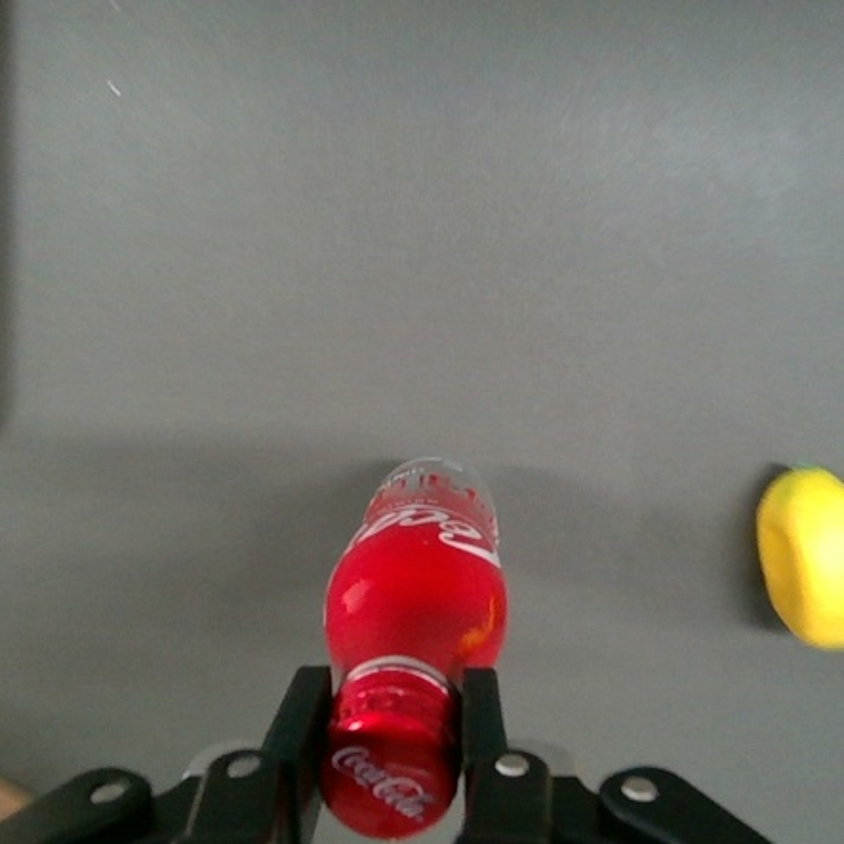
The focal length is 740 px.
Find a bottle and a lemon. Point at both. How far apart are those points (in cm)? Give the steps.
Bottle: at (416, 595), depth: about 16.3 cm
Lemon: at (818, 532), depth: about 31.9 cm
Offset in the image plane: about 17.2 cm
Depth offset = 31.9 - 16.3 = 15.6 cm
Distance = sqrt(offset in the image plane^2 + depth offset^2) = sqrt(17.2^2 + 15.6^2) = 23.2 cm
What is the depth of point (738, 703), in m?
0.384
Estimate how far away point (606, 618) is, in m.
0.377
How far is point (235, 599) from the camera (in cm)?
38.5
